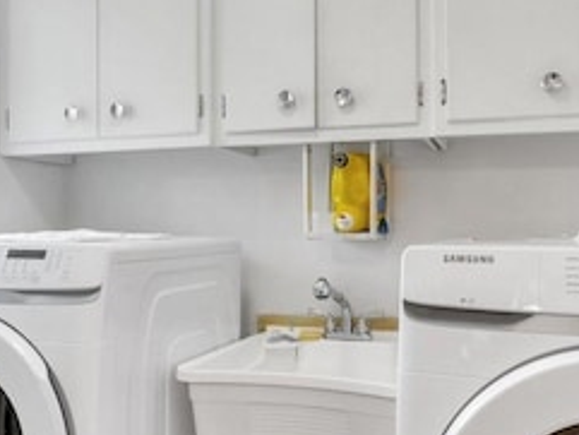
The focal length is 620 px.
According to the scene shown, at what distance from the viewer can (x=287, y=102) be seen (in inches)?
66.7

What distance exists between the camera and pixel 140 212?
7.18 feet

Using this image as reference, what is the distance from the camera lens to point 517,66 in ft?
4.82

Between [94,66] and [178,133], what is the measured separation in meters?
0.35

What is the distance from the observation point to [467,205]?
70.4 inches

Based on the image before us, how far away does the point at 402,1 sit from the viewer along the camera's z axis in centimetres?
159

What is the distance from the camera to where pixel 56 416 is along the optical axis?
1.20 meters

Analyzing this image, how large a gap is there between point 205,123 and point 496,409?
1202mm

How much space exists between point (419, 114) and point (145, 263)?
0.78 meters

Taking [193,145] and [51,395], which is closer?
[51,395]

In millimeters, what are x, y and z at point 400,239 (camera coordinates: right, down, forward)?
(348, 67, 1862)

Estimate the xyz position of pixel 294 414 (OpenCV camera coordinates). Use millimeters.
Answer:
(18, 428, 1342)

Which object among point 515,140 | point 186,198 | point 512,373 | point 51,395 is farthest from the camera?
point 186,198

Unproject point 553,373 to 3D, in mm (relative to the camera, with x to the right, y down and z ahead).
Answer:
(378, 222, 839)

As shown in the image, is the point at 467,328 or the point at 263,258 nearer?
the point at 467,328

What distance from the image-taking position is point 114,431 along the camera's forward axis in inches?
49.5

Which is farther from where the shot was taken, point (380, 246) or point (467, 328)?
point (380, 246)

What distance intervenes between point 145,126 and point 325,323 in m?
0.79

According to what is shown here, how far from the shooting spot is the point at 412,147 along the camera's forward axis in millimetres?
1846

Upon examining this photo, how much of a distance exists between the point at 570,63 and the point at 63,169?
1.72m

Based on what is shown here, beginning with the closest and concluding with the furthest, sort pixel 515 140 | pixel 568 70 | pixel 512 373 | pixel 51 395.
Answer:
pixel 512 373
pixel 51 395
pixel 568 70
pixel 515 140

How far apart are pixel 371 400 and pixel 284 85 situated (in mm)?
883

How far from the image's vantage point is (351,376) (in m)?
1.37
